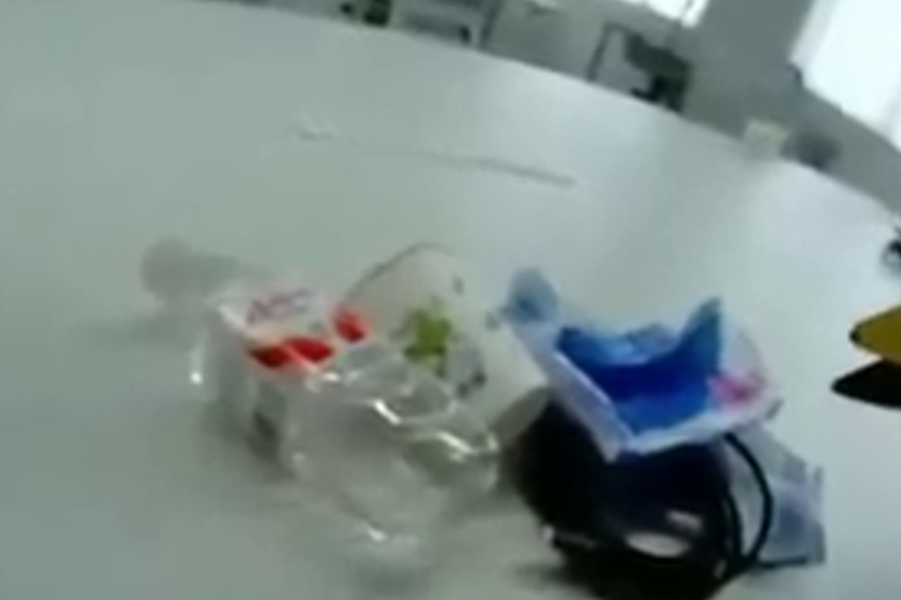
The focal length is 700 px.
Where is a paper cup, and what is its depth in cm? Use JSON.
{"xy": [424, 303], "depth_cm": 28.3}
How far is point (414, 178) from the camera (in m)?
0.56
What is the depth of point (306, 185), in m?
0.49
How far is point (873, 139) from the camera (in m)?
2.15
